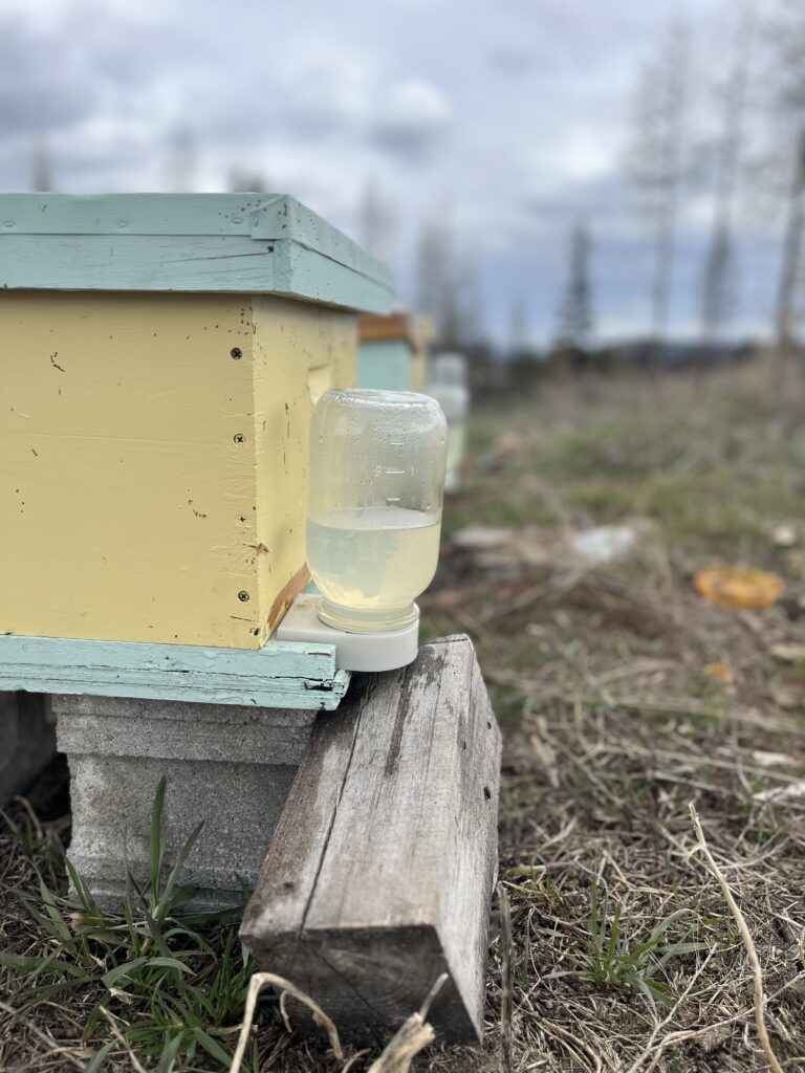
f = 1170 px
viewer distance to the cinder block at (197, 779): 0.83 m
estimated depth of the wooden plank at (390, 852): 0.69 m
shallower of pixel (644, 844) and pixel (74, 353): pixel (74, 353)
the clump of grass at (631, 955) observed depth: 0.77 m
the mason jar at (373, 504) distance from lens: 0.84 m
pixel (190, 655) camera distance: 0.78 m
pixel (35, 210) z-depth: 0.73 m
